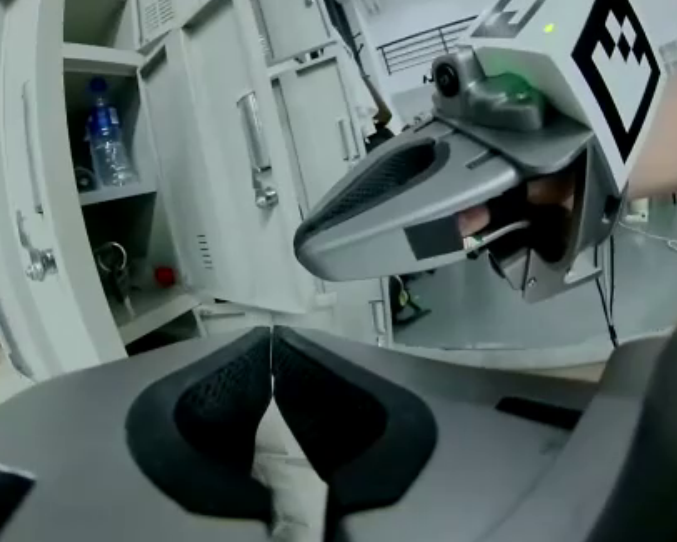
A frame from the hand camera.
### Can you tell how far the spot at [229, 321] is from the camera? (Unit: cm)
About 46.6 cm

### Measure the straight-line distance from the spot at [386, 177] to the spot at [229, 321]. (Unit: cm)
About 42.5 cm

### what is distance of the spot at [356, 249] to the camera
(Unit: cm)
About 12.0 cm

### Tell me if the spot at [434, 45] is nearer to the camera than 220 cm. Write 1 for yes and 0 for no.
0

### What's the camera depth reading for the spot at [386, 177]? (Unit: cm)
About 14.7 cm

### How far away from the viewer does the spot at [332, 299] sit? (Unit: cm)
About 44.7 cm

